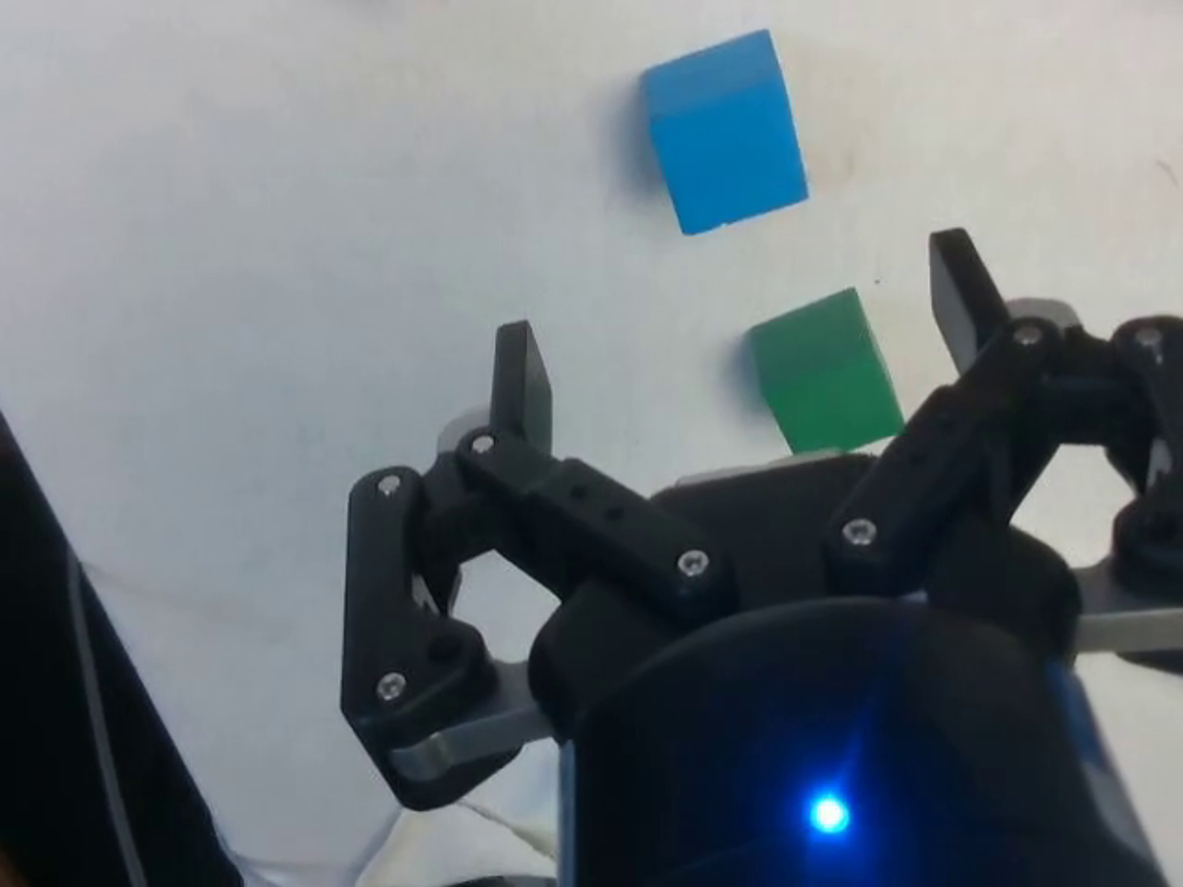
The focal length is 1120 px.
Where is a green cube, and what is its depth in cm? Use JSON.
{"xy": [827, 388], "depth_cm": 47.8}
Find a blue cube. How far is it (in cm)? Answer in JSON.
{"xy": [721, 115], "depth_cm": 40.2}
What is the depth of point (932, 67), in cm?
44.2
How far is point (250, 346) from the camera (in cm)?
53.0
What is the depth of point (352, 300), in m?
0.513
